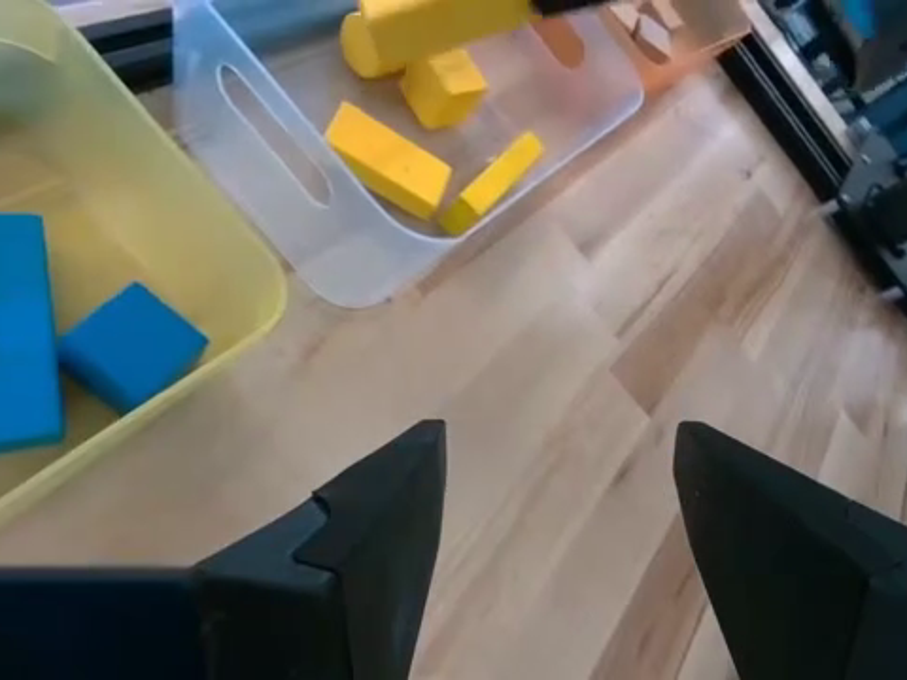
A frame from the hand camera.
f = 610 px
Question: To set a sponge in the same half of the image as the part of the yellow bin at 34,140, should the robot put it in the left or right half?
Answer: Left

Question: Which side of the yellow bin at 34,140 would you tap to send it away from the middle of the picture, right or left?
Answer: Right

